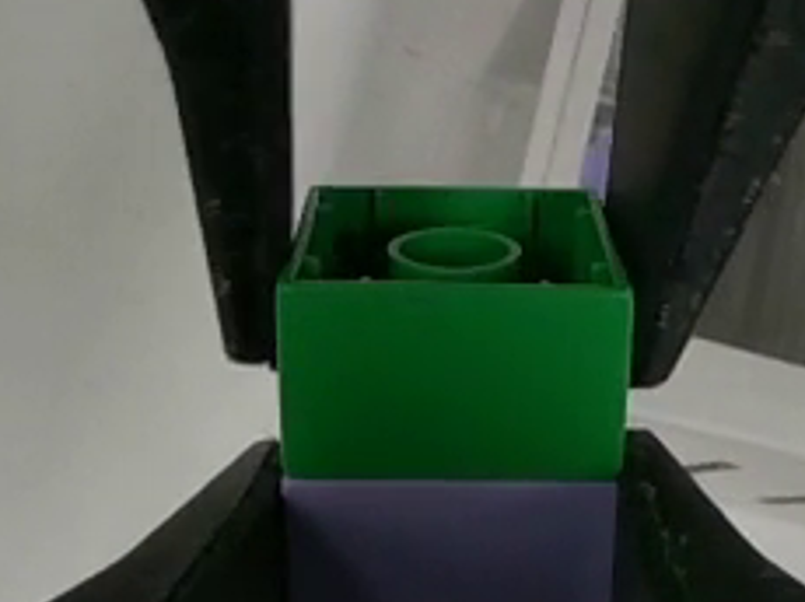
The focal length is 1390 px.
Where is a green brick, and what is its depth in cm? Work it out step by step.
Pixel: (474, 369)
Edge pixels: (278, 332), (628, 332)
Apparent span = 628 − 278 = 350 px
True span ≈ 3.2 cm
Distance from the camera = focal length × true span / apparent span = 1390 × 3.2 / 350 = 12.7 cm
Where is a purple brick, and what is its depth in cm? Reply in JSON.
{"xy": [404, 565], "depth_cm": 13.3}
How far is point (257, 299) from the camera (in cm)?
13.0
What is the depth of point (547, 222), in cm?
15.1
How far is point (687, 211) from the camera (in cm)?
12.5
